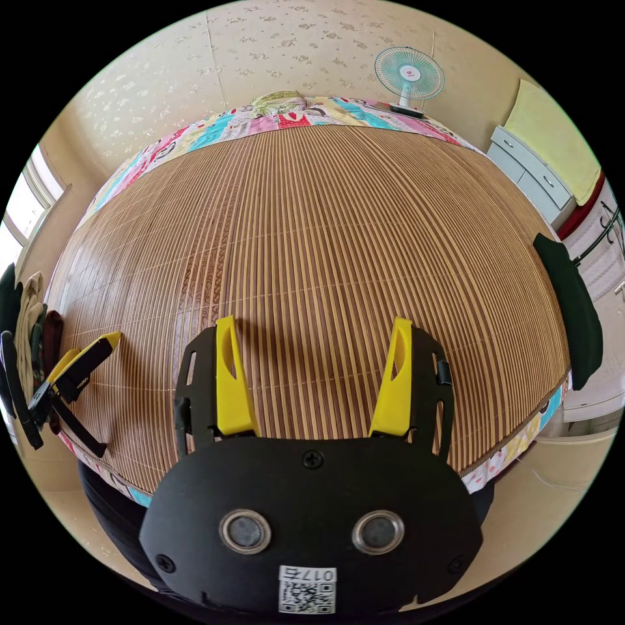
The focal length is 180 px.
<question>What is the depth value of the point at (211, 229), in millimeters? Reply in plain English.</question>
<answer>The distance between the lens and the point at (211, 229) is 200 millimetres.</answer>
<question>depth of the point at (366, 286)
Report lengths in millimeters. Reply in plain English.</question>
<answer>The range from the camera to the point at (366, 286) is 163 millimetres.</answer>
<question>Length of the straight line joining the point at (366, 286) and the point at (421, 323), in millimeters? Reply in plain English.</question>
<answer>The 3D distance between the point at (366, 286) and the point at (421, 323) comes to 62 millimetres.</answer>
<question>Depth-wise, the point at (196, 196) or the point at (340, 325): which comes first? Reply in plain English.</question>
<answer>Between the point at (340, 325) and the point at (196, 196), the nearer to the camera turns out to be the point at (340, 325).</answer>
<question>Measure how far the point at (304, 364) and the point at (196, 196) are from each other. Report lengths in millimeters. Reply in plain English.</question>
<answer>The real-world distance between the point at (304, 364) and the point at (196, 196) is approximately 324 millimetres.</answer>
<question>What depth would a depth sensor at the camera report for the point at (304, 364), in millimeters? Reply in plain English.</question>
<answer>Relative to the camera, the point at (304, 364) sits at a depth of 142 millimetres.</answer>
